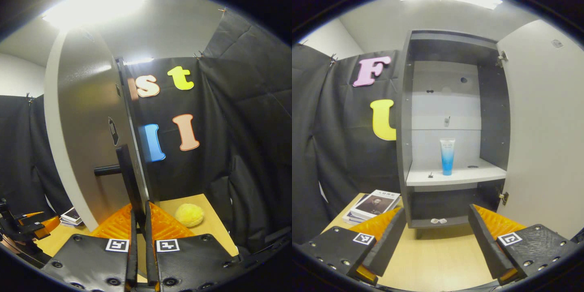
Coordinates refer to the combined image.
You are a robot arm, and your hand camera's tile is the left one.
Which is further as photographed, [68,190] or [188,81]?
[188,81]

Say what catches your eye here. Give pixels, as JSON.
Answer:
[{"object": "yellow fuzzy ball", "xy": [189, 214]}, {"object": "door", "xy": [84, 137]}]

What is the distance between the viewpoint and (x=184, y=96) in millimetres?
881

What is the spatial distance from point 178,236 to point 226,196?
3.538 feet

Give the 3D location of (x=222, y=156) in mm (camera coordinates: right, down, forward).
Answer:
(603, 95, 878)

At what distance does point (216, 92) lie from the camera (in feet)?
2.712

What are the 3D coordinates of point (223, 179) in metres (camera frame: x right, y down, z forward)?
(0.639, 0.309, 0.889)

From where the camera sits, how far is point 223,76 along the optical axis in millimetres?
679

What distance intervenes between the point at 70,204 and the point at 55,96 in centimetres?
107.4

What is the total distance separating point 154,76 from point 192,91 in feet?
1.081

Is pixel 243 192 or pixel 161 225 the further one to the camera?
pixel 243 192

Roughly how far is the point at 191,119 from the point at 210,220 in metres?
0.779

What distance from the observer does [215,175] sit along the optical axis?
35.36 inches

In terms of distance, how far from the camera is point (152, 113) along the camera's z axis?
88.5cm

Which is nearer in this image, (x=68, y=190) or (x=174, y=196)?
(x=68, y=190)

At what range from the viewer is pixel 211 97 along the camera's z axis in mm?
852

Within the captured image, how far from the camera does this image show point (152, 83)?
2.862 ft

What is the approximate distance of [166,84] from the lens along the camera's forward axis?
34.44 inches
